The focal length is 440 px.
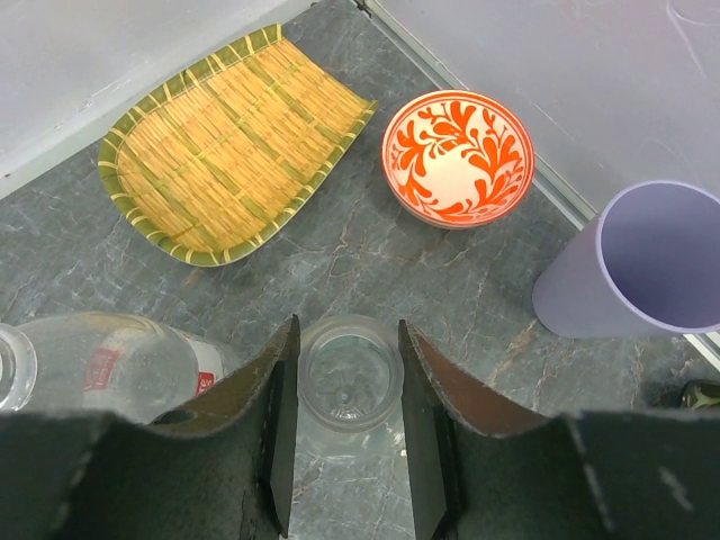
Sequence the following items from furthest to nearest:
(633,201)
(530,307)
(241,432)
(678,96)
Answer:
1. (530,307)
2. (678,96)
3. (633,201)
4. (241,432)

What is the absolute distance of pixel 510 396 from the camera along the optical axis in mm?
337

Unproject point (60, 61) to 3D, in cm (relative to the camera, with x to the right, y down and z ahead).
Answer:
(-24.6, -17.3, 35.9)

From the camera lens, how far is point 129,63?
1.315ft

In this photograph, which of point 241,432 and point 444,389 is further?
point 444,389

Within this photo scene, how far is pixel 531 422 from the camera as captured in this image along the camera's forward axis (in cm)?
7.0

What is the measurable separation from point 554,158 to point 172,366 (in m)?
0.380

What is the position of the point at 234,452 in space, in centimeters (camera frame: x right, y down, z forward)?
(-1.8, 2.6, 6.2)

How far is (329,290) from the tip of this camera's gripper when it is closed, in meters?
0.211

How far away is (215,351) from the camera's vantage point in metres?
0.280

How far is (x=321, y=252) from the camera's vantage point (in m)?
0.368

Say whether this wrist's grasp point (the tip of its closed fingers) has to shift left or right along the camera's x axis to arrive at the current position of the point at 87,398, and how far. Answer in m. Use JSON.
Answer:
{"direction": "left", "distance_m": 0.101}

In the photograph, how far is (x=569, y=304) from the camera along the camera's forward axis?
290 mm

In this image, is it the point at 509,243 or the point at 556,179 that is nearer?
the point at 509,243

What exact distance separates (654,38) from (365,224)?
0.236 m

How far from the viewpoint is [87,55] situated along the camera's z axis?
0.370m

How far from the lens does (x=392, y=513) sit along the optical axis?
31.3 centimetres

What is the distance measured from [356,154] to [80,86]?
252 millimetres

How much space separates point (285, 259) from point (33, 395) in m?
0.236

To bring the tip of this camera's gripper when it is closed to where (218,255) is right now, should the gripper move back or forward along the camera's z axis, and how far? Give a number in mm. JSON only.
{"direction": "forward", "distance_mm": 180}

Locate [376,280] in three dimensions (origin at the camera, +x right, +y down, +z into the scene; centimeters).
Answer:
(1.5, 0.8, 36.2)

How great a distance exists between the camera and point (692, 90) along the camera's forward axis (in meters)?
0.284

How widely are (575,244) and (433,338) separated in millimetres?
128

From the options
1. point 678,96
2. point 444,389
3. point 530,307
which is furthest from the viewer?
point 530,307

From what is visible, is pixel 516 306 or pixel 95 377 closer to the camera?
pixel 95 377

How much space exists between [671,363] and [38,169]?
0.561m

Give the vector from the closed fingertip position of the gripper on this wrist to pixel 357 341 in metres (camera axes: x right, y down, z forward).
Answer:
(0.002, 0.004, 0.009)
